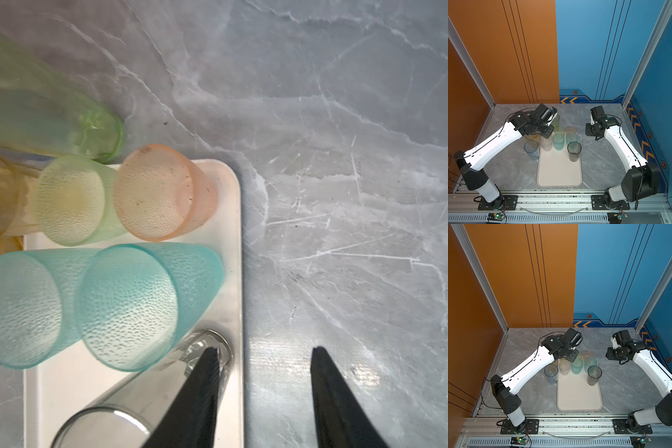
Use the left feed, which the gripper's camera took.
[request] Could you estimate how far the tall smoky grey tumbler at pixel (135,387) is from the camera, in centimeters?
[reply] 18
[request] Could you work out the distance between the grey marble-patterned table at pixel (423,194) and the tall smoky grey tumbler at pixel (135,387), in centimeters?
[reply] 28
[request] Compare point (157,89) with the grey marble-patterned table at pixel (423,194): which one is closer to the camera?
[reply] grey marble-patterned table at pixel (423,194)
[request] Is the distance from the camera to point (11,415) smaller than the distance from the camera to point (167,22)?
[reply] No.
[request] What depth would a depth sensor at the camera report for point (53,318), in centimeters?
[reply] 20
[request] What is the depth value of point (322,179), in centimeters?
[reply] 25
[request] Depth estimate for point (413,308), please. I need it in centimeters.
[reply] 22
